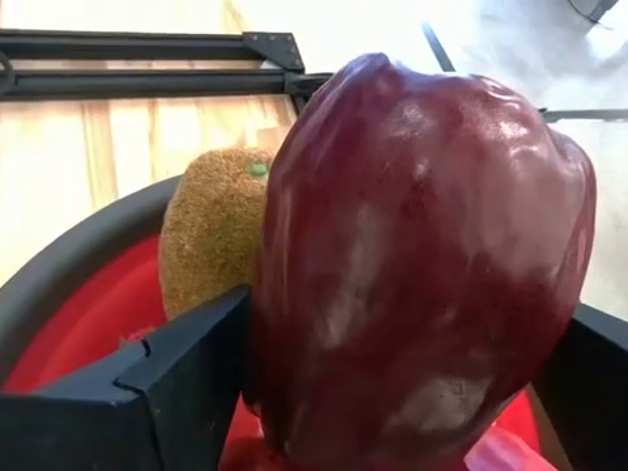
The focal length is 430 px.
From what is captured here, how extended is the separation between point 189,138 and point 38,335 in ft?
1.069

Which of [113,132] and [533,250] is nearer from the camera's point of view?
[533,250]

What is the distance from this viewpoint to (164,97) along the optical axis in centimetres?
45.1

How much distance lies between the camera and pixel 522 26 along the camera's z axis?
2.395 meters

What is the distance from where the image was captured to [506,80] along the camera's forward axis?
2.090 metres

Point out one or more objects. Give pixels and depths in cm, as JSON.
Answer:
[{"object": "dark maroon fruit", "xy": [420, 249], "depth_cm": 6.6}]

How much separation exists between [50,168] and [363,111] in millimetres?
399

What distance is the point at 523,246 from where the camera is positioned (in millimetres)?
66

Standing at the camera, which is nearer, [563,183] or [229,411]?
[563,183]

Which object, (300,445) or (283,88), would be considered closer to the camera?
(300,445)

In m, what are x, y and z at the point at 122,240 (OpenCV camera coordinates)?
(-0.066, 0.002, 0.153)

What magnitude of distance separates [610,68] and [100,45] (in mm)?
2885

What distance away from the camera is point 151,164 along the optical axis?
0.412m

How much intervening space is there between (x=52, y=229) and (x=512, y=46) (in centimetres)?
254.0

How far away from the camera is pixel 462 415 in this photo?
76mm

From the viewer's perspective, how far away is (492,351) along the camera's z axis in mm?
71

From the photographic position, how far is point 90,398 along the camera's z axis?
0.058 m

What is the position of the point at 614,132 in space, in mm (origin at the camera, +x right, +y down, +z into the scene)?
(1563, -535, 2066)
